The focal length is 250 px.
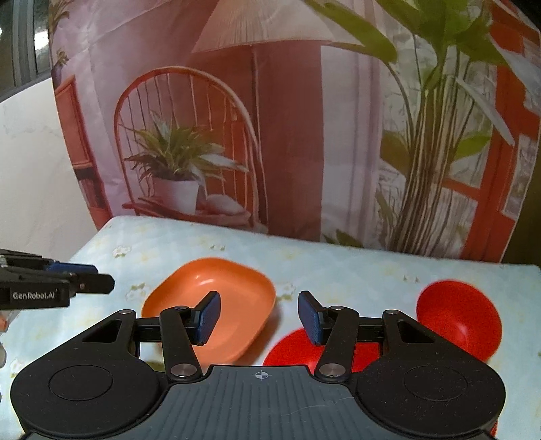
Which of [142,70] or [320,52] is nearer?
[320,52]

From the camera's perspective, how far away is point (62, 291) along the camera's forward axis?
0.131 metres

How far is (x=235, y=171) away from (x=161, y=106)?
0.709ft

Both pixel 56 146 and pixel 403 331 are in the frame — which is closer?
pixel 403 331

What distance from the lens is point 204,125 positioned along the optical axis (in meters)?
0.445

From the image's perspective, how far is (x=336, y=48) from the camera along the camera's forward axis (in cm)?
28.3

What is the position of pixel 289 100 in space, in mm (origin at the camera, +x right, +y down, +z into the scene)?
(50, -215, 361)

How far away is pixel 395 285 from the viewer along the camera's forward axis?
1.032 ft

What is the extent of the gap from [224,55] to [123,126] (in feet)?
1.073

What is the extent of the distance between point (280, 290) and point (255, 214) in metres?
0.233

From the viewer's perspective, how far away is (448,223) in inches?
13.66

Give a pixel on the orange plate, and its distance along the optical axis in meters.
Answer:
(233, 287), 0.335 meters

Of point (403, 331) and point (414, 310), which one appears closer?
point (403, 331)

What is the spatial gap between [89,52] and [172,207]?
1.670 ft

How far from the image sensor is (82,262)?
42.0 cm

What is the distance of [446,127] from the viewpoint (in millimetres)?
273

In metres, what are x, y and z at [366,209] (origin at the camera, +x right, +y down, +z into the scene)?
(0.190, -0.047, 0.417)

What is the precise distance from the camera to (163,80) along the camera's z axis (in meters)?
0.413
